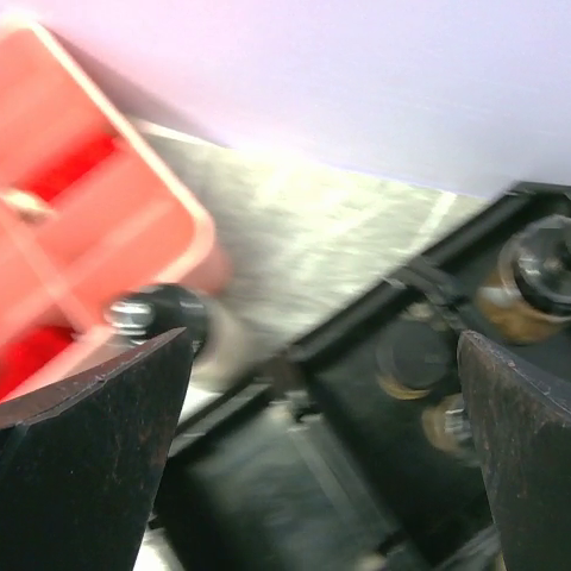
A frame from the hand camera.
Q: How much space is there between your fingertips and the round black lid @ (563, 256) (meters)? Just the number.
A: 0.172
